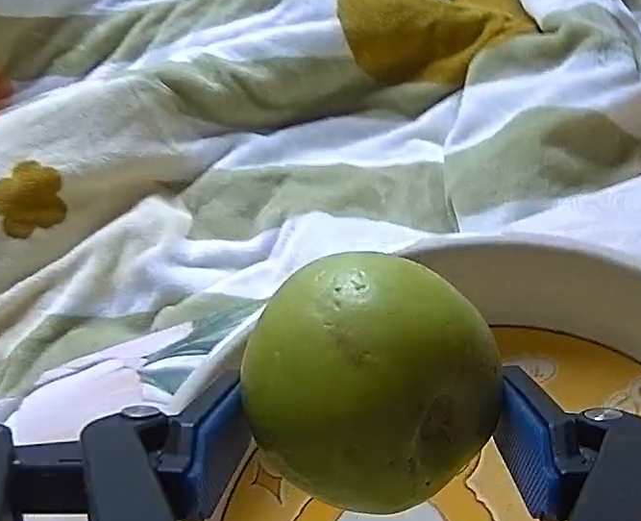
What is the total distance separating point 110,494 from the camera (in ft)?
0.273

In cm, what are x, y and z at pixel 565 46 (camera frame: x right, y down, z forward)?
(18.0, -15.7, 49.2)

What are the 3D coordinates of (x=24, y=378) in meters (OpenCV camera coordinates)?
(-0.211, 0.085, 0.476)

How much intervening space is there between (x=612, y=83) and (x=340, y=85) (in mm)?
222

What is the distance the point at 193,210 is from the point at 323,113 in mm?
134

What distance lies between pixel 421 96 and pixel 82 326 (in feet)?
1.047

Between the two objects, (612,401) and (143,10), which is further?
(143,10)

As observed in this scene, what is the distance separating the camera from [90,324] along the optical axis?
49.9cm

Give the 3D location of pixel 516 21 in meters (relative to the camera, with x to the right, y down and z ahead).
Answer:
(0.162, -0.198, 0.558)

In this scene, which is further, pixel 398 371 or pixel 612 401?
pixel 612 401

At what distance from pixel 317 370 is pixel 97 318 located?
0.417 meters

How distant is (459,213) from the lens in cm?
45.9

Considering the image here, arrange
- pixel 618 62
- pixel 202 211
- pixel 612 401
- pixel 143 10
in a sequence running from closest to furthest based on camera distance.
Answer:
pixel 612 401, pixel 618 62, pixel 202 211, pixel 143 10

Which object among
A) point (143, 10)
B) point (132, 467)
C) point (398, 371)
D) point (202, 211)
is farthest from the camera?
point (143, 10)

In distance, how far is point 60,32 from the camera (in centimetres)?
66.7

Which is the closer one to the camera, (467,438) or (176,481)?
(176,481)

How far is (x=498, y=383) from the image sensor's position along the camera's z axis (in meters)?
0.130

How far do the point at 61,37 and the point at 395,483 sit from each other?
0.665 meters

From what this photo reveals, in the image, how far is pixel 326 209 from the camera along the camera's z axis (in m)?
0.506

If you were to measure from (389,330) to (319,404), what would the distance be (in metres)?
0.017

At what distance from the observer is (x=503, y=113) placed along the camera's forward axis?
480 mm

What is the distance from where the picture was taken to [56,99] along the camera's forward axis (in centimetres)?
56.9

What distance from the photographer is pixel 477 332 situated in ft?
0.417
